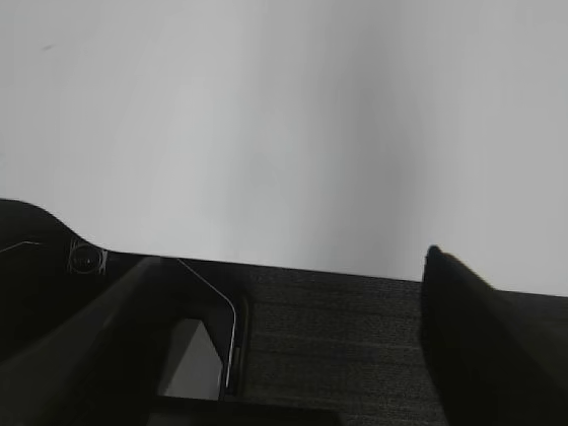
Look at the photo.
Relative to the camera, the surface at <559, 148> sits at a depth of 12.1 inches.
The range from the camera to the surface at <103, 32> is 11.8 inches.
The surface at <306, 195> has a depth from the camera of 12.0 inches.
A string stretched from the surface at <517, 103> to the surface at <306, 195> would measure 5.7 inches.
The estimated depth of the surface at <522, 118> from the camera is 12.1 inches.
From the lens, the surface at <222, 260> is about 12.1 inches away.
